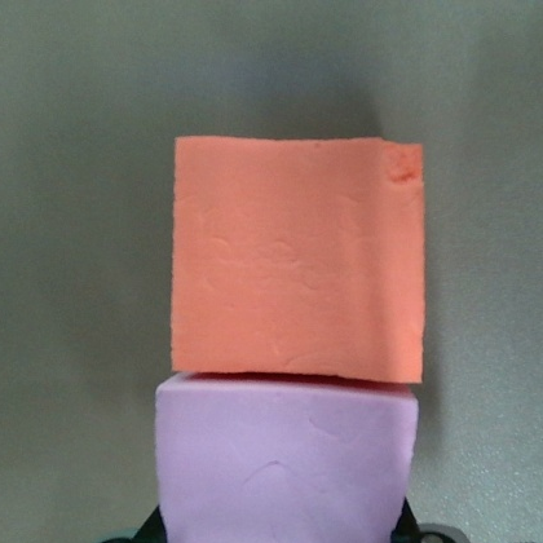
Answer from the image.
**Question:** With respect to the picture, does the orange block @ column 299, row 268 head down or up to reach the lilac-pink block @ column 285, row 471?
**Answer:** Down.

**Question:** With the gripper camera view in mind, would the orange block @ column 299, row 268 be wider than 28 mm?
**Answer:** Yes.

